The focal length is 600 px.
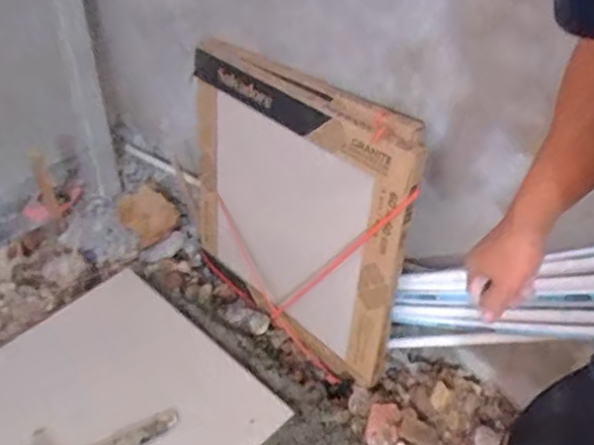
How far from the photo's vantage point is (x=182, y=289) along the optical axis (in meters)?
1.540

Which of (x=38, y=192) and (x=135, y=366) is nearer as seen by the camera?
(x=135, y=366)

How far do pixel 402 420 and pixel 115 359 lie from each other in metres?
0.649

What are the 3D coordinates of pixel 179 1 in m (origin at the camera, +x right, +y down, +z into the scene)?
(-0.306, -0.576, 1.556)

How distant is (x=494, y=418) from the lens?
4.041ft

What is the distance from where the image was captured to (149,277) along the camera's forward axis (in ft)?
5.253

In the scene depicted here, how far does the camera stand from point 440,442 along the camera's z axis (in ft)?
3.868

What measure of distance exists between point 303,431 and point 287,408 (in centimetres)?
5.8

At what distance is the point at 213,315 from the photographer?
1.485 metres

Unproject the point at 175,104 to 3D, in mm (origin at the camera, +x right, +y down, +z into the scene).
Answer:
(-380, -369, 1866)

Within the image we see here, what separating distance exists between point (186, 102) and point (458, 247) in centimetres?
106.6

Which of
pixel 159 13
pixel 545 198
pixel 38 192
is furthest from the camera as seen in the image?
pixel 38 192

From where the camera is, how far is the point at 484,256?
0.575m

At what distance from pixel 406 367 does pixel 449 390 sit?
0.123 meters

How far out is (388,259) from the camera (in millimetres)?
1084

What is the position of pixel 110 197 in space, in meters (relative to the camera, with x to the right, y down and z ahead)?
(-0.582, -0.077, 1.866)

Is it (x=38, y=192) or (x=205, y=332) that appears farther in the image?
(x=38, y=192)

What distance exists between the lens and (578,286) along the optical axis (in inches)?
34.73

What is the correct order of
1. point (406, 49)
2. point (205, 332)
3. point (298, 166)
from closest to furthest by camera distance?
1. point (406, 49)
2. point (298, 166)
3. point (205, 332)

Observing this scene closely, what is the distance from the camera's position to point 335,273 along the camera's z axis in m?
1.173

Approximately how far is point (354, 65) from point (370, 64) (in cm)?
3.0

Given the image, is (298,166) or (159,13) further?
(159,13)

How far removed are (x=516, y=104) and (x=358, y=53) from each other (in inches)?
11.54
